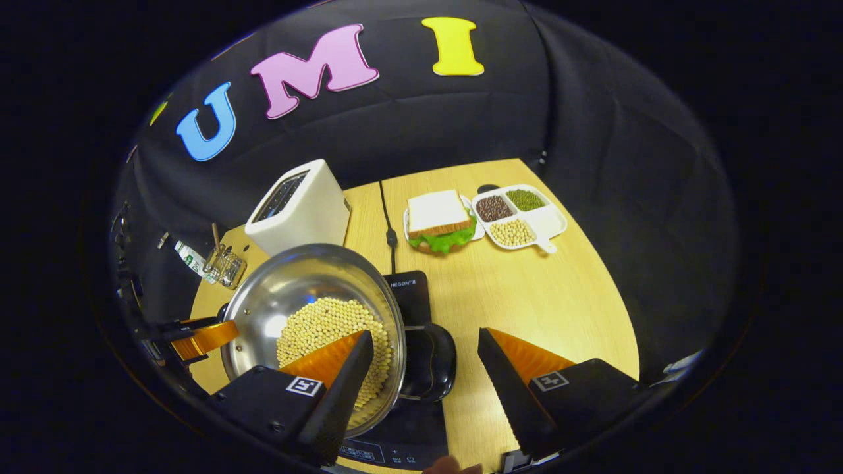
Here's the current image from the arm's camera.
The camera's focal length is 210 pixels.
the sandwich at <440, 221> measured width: 0.108 m
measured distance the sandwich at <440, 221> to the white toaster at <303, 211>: 0.216 m
